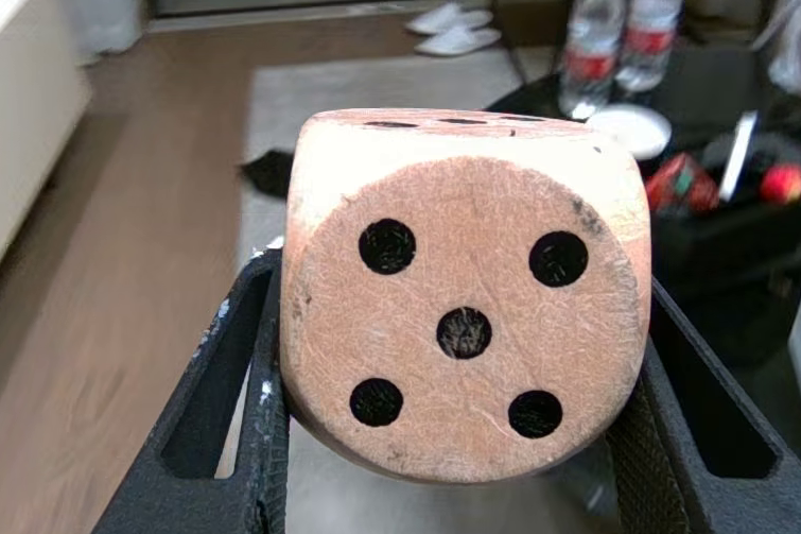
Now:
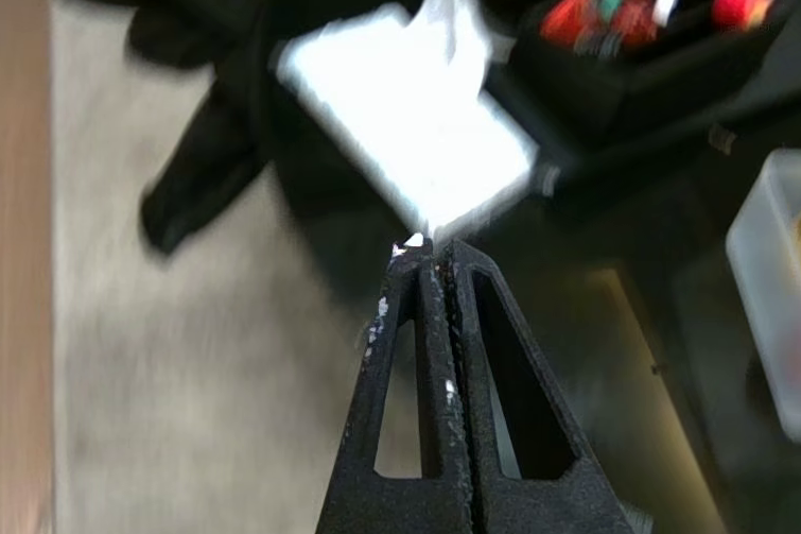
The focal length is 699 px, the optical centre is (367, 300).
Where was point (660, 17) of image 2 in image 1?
[725, 195]
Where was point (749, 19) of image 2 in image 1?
[788, 194]
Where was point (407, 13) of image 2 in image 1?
hidden
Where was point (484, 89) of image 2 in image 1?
hidden
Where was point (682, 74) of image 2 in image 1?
[739, 229]
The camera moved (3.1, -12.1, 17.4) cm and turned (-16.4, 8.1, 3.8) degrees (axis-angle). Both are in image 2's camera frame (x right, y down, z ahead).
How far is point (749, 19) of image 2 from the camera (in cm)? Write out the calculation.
Match in image 1: (788, 194)
Lens distortion: too large to triangulate
Depth ≈ 48.4 cm
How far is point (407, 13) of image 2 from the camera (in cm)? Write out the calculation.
Match in image 1: hidden, so can't triangulate
Depth ≈ 60.5 cm
